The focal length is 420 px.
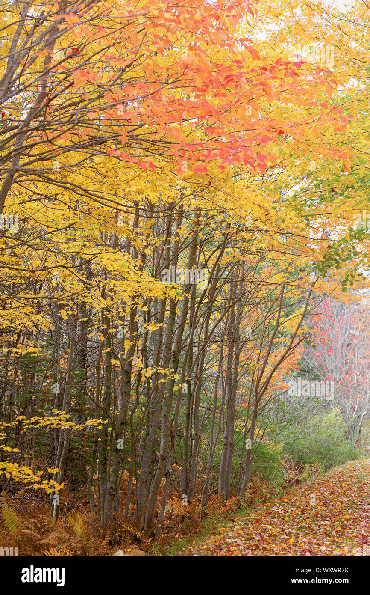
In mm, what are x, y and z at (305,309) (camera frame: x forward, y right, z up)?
(8766, 2507, -254)

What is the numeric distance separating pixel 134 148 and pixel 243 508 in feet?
27.6

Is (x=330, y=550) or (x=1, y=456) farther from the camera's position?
(x=1, y=456)

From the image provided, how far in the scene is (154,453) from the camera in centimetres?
772

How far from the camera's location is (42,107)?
3279mm

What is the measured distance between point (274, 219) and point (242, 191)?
3.97 ft

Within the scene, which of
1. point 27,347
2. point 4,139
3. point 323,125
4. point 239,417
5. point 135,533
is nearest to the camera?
point 4,139

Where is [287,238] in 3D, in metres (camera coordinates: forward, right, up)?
(7.80, 1.91, 1.10)

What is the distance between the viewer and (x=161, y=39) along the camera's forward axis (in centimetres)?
320

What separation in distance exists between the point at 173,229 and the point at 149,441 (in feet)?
14.4

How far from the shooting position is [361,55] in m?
6.80

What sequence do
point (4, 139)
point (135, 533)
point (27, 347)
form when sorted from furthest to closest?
1. point (27, 347)
2. point (135, 533)
3. point (4, 139)

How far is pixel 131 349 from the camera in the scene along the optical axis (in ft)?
24.8

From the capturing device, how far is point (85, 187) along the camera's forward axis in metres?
4.71

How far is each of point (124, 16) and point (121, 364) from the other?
5.54m

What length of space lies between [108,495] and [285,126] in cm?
675

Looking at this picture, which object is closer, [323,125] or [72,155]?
[72,155]

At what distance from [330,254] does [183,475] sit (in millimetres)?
5572

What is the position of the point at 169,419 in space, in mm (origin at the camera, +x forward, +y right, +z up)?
(7309, -264, -2120)

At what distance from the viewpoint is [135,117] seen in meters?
3.62

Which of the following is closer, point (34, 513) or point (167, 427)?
point (167, 427)

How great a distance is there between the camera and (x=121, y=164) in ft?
14.5

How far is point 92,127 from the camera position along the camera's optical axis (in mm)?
3426
